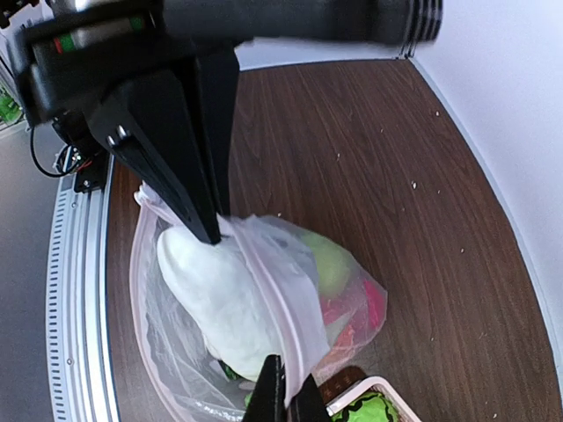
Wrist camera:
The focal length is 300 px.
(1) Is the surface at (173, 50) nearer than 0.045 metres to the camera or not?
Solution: Nope.
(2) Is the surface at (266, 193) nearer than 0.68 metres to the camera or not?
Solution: Yep.
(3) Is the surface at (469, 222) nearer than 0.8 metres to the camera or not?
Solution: Yep.
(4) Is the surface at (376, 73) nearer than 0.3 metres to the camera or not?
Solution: Nope.
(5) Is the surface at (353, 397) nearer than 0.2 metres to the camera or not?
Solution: Nope.
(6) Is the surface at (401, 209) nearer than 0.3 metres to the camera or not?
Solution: Nope.
